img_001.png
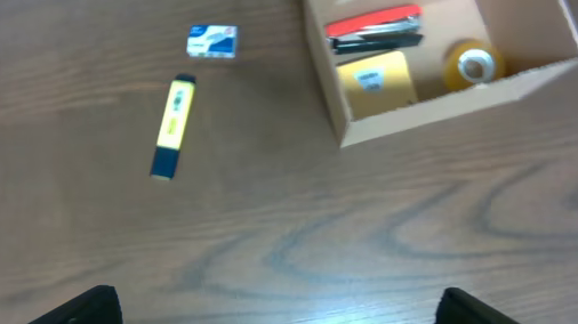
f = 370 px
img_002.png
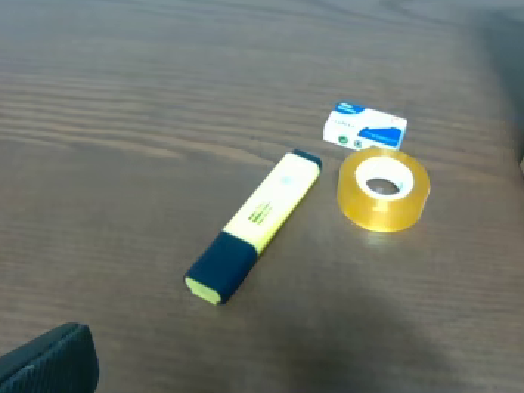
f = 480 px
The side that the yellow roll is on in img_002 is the right.
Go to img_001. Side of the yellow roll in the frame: right.
